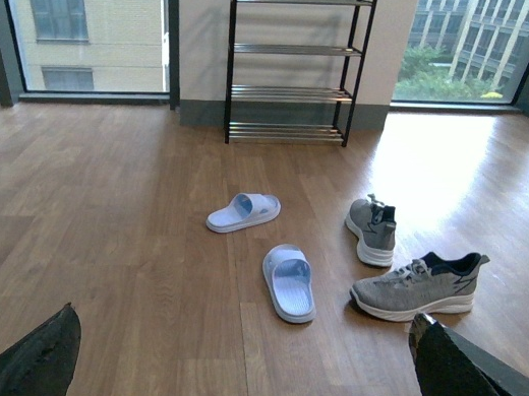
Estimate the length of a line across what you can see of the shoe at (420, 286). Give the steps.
Real size: about 24.7 cm
Edge pixels: (352, 296), (476, 278)
Size in pixels = sqrt((476 - 352)^2 + (296 - 278)^2) = 125 px
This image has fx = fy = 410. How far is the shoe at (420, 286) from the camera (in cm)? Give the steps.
Depth = focal length * real size / size in pixels = 410 * 24.7 / 125 = 81.0 cm
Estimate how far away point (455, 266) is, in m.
0.835
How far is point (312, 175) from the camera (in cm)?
142.3
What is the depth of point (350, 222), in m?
1.093
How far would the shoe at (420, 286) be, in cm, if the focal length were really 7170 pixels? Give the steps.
Depth = focal length * real size / size in pixels = 7170 * 24.7 / 125 = 1416.8 cm
